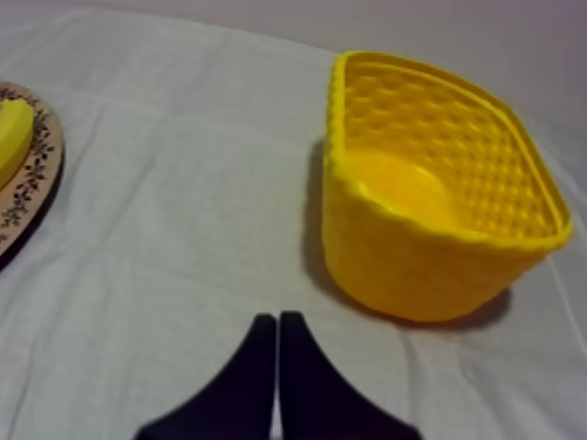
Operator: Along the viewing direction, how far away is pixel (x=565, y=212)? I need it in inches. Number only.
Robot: 11.0
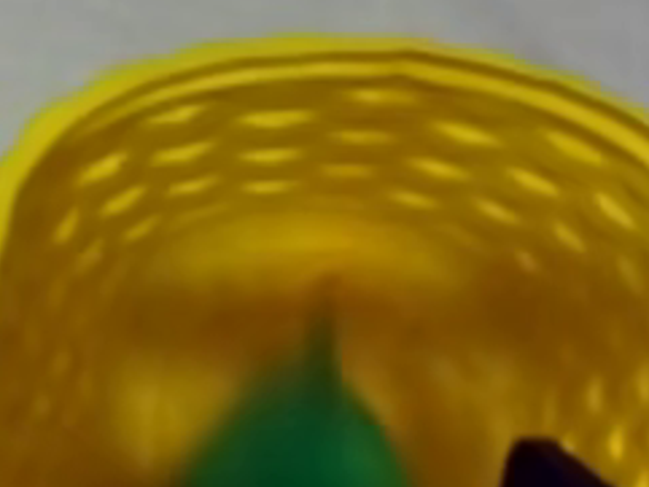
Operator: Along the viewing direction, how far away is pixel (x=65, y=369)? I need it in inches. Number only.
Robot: 9.5
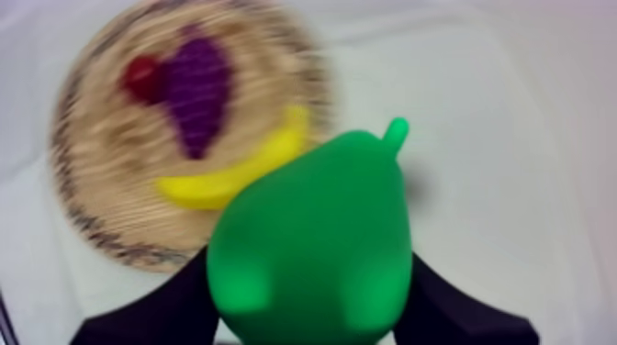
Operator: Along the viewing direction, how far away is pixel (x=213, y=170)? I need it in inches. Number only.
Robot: 12.6
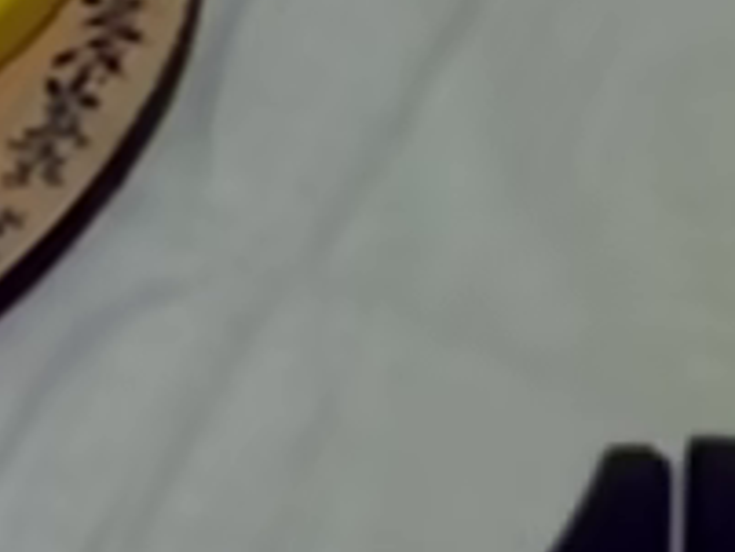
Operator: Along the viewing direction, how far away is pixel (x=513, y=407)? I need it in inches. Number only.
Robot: 12.5
